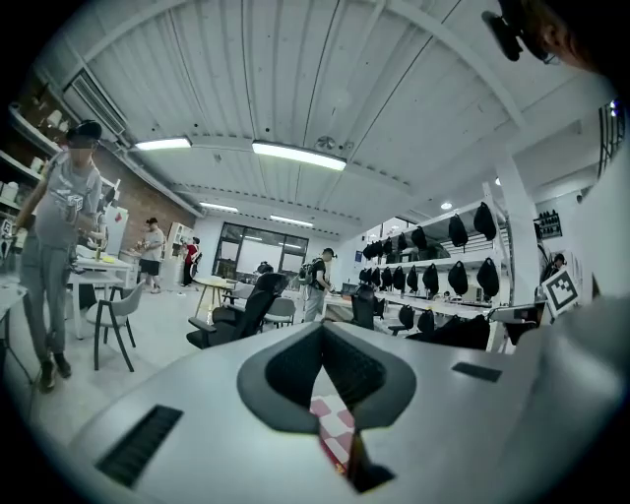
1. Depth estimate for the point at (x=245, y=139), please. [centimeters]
177.6
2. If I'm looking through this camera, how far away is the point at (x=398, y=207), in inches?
109.2
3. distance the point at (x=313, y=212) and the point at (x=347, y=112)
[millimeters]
2760
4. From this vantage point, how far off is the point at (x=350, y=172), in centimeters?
206.3
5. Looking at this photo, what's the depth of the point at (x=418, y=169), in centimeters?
186.8
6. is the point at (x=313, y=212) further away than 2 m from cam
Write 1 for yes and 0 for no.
1
